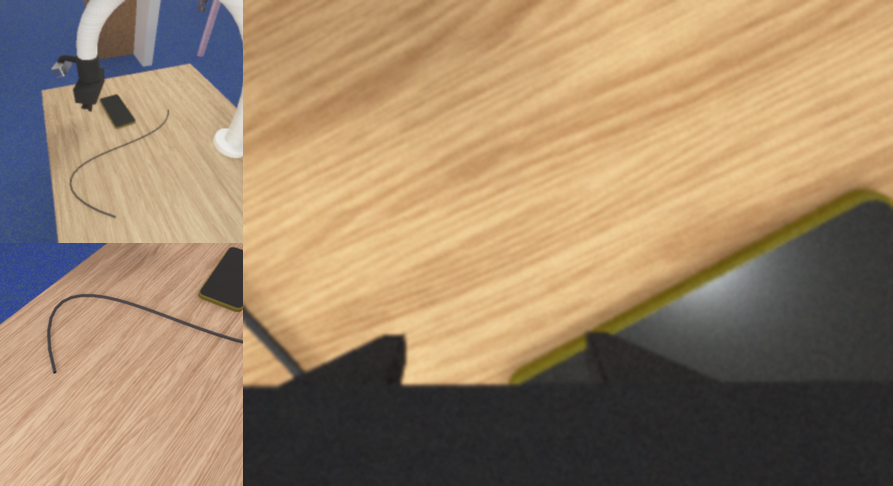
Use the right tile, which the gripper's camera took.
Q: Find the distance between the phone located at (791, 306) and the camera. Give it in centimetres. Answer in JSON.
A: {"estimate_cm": 20.4}
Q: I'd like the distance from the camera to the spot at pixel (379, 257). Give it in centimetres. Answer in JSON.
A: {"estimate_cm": 19.1}
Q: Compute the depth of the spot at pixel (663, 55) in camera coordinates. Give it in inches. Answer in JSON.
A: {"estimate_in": 7.0}
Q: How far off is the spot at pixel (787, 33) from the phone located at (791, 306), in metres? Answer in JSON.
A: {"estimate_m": 0.090}
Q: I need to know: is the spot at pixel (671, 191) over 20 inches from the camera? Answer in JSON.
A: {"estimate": false}
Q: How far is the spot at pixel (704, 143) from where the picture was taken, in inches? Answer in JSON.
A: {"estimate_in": 7.4}
